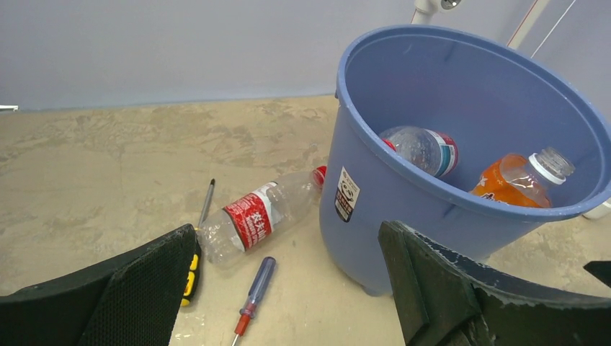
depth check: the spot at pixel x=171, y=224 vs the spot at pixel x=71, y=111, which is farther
It would be the spot at pixel x=71, y=111.
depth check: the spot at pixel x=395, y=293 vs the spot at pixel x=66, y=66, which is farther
It would be the spot at pixel x=66, y=66.
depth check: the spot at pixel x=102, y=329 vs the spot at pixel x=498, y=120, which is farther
It would be the spot at pixel x=498, y=120.
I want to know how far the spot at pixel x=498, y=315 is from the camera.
Depth: 6.4 centimeters.
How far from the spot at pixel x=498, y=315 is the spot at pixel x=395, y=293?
Close to 6.9 centimeters.
